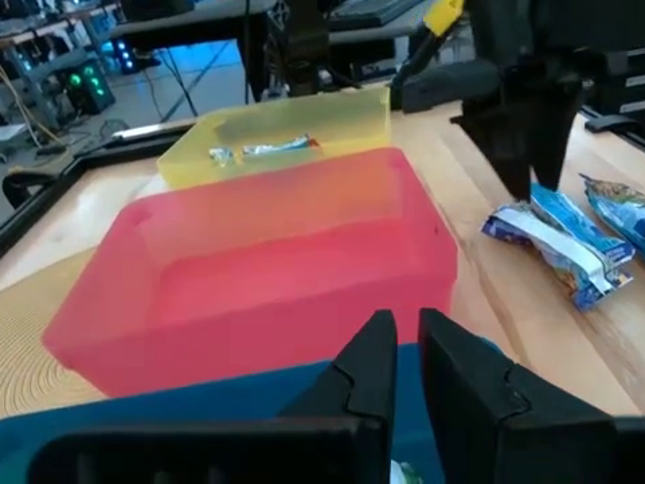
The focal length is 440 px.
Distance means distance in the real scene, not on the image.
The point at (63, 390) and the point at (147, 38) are 102.9 centimetres apart.
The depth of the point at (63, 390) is 32.6 centimetres.
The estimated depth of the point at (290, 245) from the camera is 41.8 centimetres.
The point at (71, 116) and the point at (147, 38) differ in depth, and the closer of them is the point at (147, 38).
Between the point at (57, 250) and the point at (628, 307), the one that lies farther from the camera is the point at (57, 250).
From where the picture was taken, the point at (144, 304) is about 37.7 centimetres away.
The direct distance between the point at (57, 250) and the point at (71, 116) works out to 418.0 centimetres.
